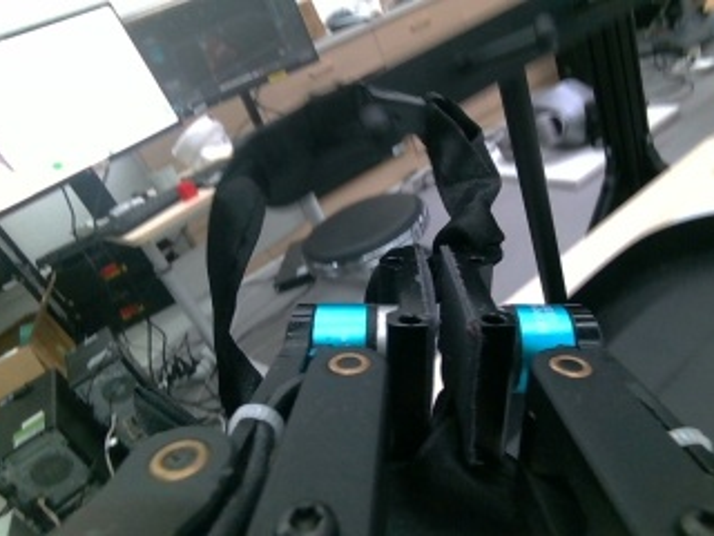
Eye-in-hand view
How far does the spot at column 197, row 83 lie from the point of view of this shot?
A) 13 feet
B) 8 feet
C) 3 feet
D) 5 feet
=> D) 5 feet
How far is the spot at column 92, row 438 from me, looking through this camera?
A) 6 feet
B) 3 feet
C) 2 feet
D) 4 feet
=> D) 4 feet
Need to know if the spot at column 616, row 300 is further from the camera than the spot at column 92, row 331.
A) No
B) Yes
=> A) No
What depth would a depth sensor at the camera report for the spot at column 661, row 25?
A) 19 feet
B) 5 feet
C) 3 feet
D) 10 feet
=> D) 10 feet
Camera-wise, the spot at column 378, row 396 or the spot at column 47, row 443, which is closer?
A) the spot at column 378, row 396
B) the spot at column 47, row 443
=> A) the spot at column 378, row 396
